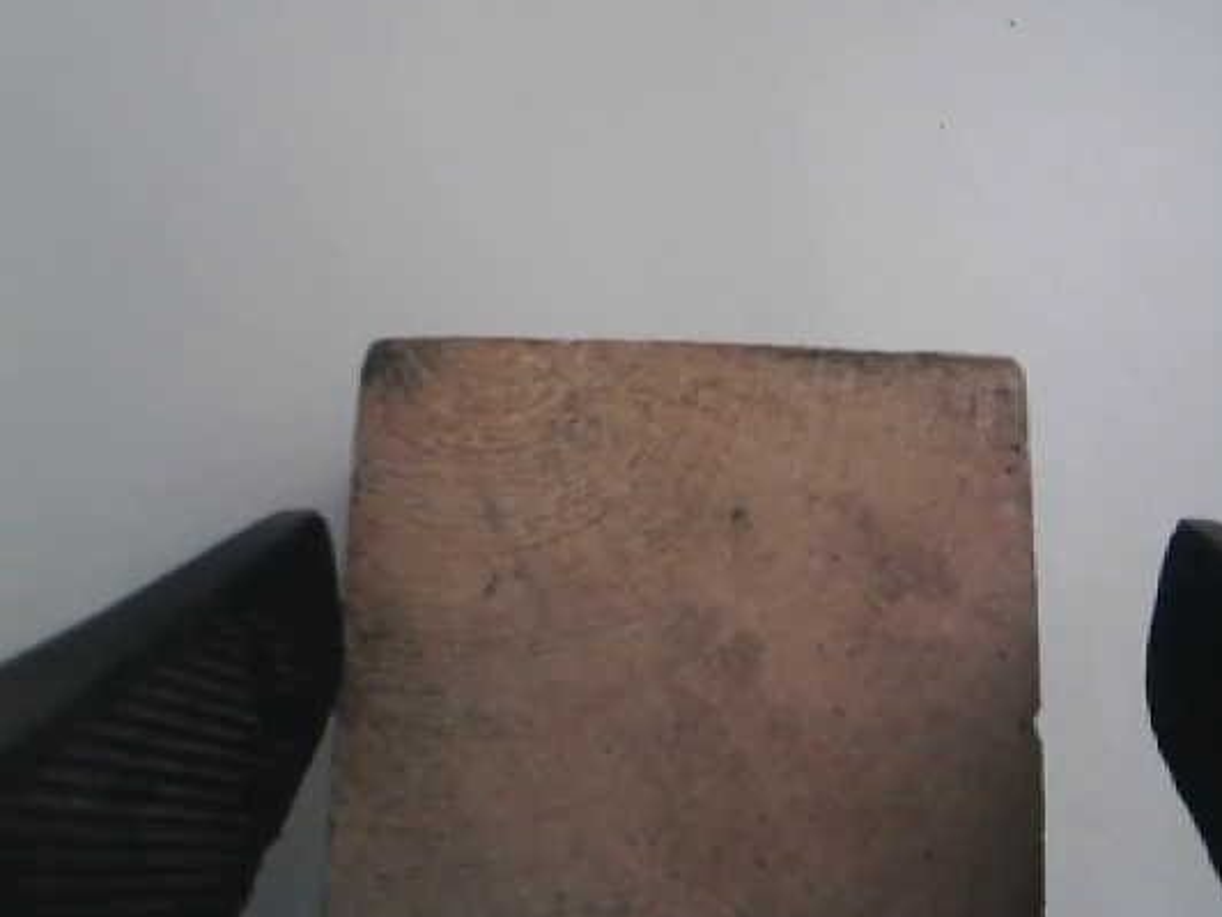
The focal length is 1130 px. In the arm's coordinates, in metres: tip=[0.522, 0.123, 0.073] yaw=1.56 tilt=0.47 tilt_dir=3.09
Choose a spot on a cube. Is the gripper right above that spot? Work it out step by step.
Cube: pixel (687, 640)
Spot straight below the gripper: (745, 648)
Offset right in the picture ≈ -0.006 m
Offset up in the picture ≈ 0.001 m
Picture right, in the arm's axes = (cos(yaw), sin(yaw)) = (cos(1.56), sin(1.56)) = (0.011, 1.000)
Picture up, in the arm's axes = (-sin(yaw), cos(yaw)) = (-1.000, 0.011)
Move = offset right × picture right + offset up × picture up = -0.006 × (0.011, 1.000) + 0.001 × (-1.000, 0.011) = (-0.001, -0.006) m
Target = tip + move = (0.522, 0.123) + (-0.001, -0.006) = (0.521, 0.117) m
Distance to move = √((-0.001)² + (-0.006)²) = 0.006 m
Lined up (within 0.02 m)? 0.006 < 0.02, so yes
